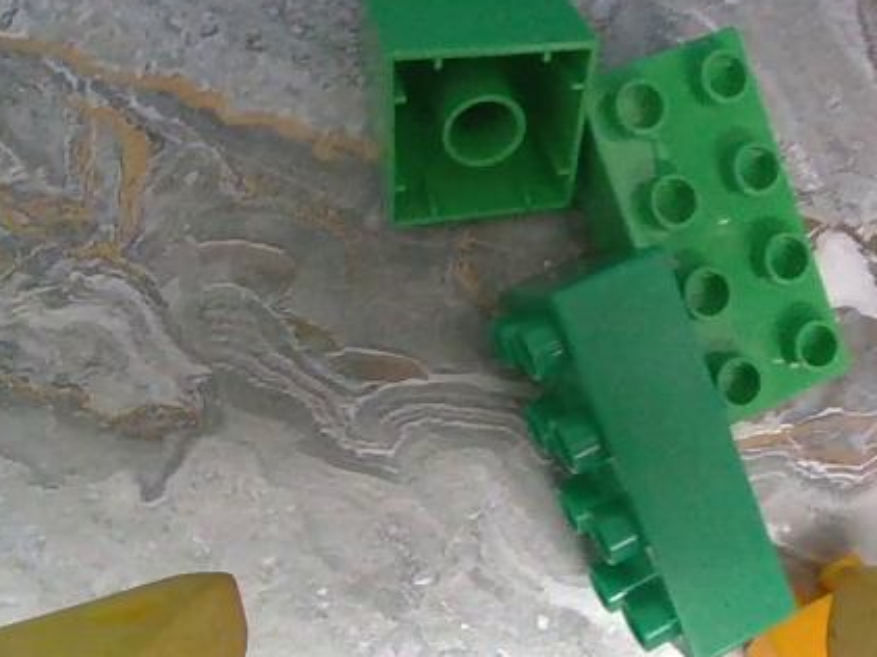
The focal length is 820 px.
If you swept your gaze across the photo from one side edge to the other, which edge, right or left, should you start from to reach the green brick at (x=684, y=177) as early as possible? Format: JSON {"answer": "right"}
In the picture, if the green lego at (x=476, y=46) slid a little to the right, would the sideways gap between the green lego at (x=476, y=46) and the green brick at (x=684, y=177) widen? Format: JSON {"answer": "no"}
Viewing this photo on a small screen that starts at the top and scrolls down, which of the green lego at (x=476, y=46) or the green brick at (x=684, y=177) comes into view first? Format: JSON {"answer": "the green lego"}
